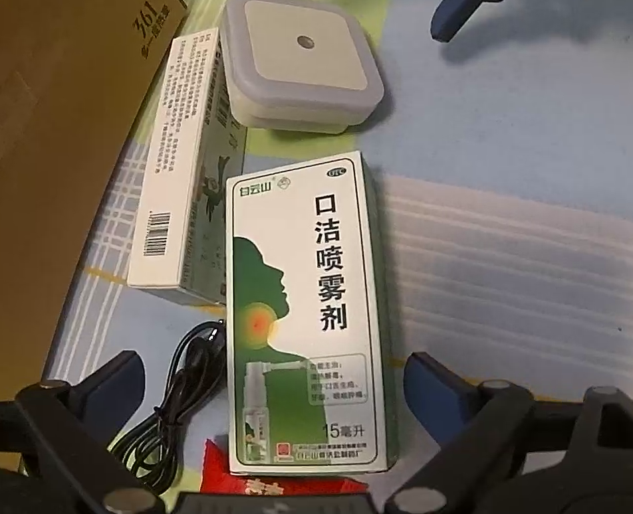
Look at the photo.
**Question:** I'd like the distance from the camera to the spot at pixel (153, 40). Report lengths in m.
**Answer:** around 0.245 metres

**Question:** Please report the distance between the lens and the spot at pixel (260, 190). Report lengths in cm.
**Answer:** around 18.3 centimetres

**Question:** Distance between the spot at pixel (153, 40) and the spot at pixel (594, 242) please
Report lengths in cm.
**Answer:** around 23.9 centimetres

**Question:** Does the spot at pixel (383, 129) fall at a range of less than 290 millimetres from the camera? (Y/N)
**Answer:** Y

